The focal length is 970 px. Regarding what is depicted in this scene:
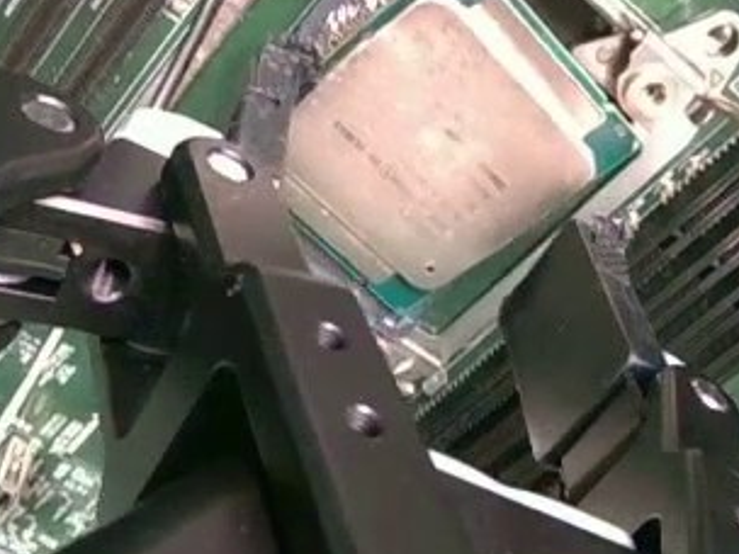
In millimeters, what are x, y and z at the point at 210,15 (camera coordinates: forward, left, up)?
(146, 25, 40)

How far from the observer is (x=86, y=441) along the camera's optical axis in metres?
0.201

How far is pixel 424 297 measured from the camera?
174 millimetres

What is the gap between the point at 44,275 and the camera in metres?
0.105

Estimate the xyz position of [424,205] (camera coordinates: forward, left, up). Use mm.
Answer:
(159, -9, 12)

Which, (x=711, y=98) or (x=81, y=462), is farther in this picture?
(x=81, y=462)

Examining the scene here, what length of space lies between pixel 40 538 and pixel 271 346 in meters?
0.160

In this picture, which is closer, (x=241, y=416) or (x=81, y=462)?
(x=241, y=416)

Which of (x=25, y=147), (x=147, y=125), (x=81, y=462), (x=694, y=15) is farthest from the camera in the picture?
(x=81, y=462)

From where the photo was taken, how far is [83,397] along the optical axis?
194mm

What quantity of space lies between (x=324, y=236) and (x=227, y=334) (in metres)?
0.076

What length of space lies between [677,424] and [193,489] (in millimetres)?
62

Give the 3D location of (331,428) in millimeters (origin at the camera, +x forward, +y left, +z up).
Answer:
(76, 3, -12)

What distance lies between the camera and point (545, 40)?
0.472 feet

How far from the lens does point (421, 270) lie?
16.7cm

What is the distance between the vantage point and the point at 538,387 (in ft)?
0.458

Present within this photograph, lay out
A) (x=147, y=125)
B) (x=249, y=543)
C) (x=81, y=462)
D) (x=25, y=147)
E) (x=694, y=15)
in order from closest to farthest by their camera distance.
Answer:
(x=249, y=543)
(x=25, y=147)
(x=147, y=125)
(x=694, y=15)
(x=81, y=462)

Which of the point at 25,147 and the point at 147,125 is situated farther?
the point at 147,125

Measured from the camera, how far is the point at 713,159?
0.537 feet

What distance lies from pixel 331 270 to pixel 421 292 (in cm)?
1.7

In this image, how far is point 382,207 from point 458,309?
3.1 cm

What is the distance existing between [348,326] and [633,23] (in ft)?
0.266

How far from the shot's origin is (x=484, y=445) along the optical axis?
0.649ft
